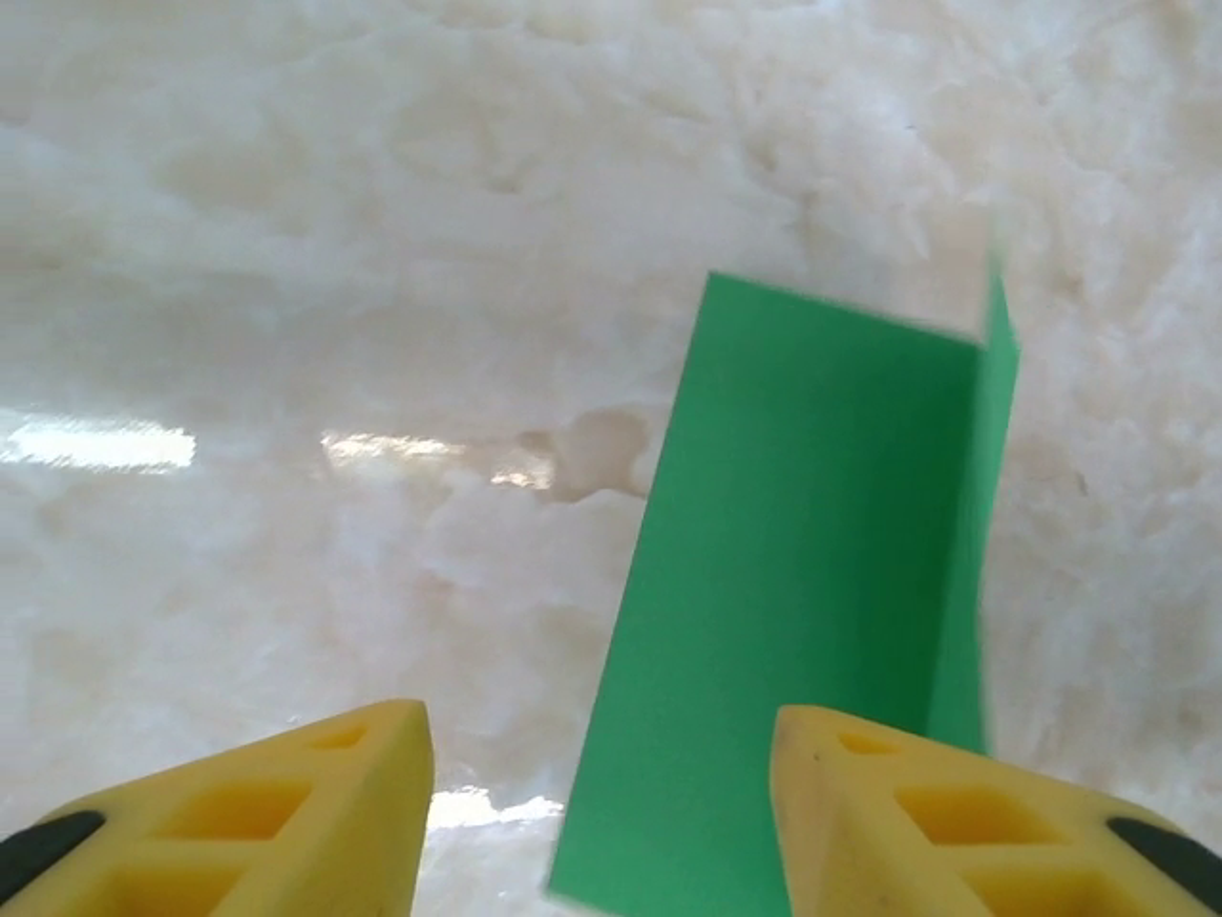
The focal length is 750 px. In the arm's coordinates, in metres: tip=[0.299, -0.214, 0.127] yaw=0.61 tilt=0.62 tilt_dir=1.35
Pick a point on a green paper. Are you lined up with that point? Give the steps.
Green paper: pixel (812, 539)
Spot straight below the gripper: (399, 576)
Gap right in the picture ≈ 0.131 m
Gap up in the picture ≈ 0.002 m
Picture right, in the arm's axes = (cos(yaw), sin(yaw)) = (cos(0.61), sin(0.61)) = (0.820, 0.573)
Picture up, in the arm's axes = (-sin(yaw), cos(yaw)) = (-0.573, 0.820)
Move = gap right × picture right + gap up × picture up = 0.131 × (0.820, 0.573) + 0.002 × (-0.573, 0.820) = (0.106, 0.077) m
New position = tip + move = (0.299, -0.214) + (0.106, 0.077) = (0.405, -0.137) m
Length of the move = √(0.106² + 0.077²) = 0.131 m
Lined up (within 0.02 m)? 0.131 ≥ 0.02, so no
